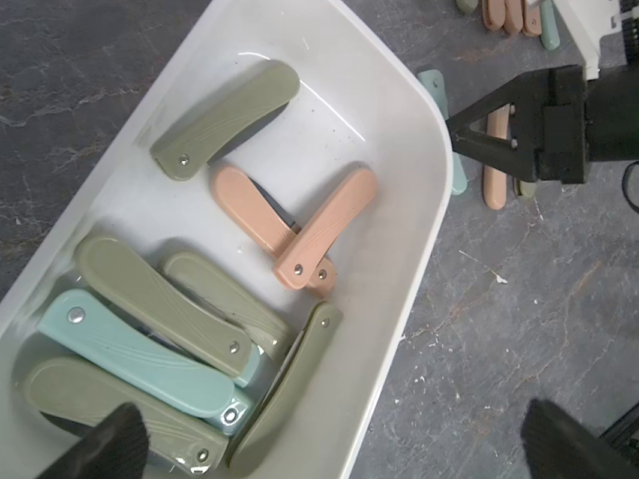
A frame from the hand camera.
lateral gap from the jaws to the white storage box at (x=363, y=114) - 22 mm right
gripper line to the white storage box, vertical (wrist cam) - 7 mm up
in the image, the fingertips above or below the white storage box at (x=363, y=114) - below
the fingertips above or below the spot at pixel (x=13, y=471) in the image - above
